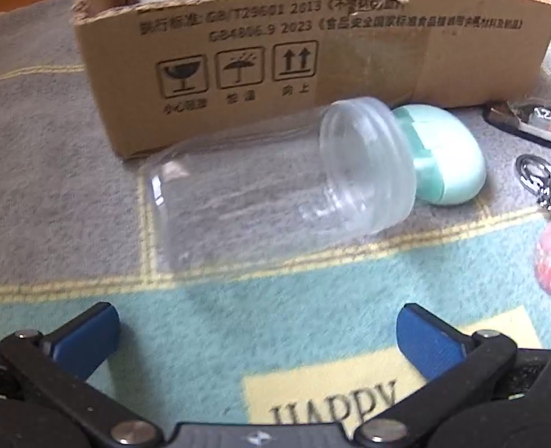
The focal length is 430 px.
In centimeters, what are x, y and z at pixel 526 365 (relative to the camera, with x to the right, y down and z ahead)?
(5.8, 3.3, 8.3)

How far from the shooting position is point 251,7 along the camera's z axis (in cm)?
14.8

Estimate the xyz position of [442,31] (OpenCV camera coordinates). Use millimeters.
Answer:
(80, -91, 177)

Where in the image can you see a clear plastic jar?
(280,188)

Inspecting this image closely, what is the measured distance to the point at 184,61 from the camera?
0.523 feet

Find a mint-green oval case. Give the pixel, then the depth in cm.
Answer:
(441, 154), 17.9 cm

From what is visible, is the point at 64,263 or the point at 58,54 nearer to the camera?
the point at 64,263

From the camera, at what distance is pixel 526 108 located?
22.7 centimetres

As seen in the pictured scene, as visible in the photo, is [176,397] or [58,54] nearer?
[176,397]

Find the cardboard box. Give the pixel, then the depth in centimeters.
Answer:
(320, 50), 17.3 centimeters

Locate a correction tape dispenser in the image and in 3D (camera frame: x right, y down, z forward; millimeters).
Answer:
(543,123), at (165, -59, 218)

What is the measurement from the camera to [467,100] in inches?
8.67

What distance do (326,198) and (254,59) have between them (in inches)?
2.67

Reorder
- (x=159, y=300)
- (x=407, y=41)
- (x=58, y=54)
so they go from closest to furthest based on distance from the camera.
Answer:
1. (x=159, y=300)
2. (x=407, y=41)
3. (x=58, y=54)

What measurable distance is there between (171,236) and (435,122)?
0.432 ft

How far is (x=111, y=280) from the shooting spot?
0.160m

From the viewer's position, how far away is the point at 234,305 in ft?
0.516

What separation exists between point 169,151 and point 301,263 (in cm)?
8.4

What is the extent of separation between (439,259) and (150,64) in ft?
0.472

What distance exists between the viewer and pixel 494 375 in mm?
79

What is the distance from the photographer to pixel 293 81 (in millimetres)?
182
